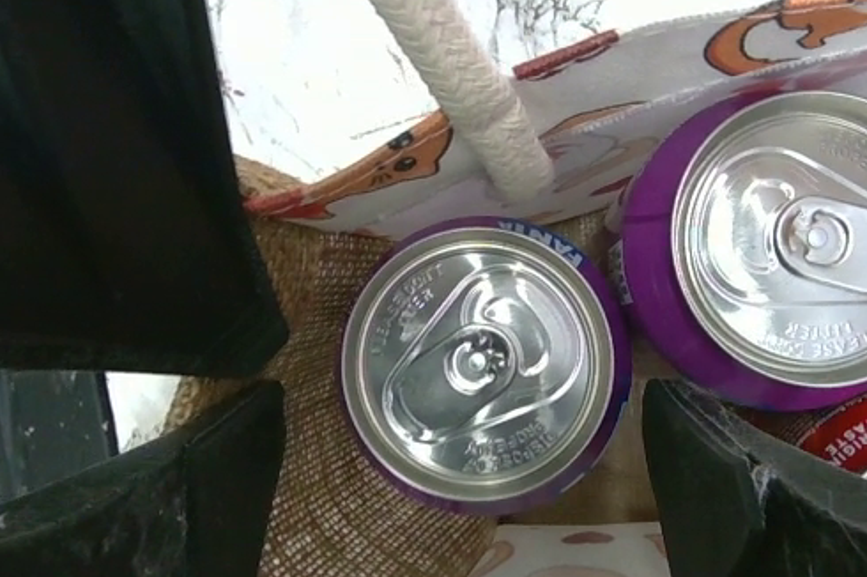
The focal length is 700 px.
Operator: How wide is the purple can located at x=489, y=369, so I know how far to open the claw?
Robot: 2.3 inches
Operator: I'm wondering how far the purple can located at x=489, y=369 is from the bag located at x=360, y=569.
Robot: 2.3 inches
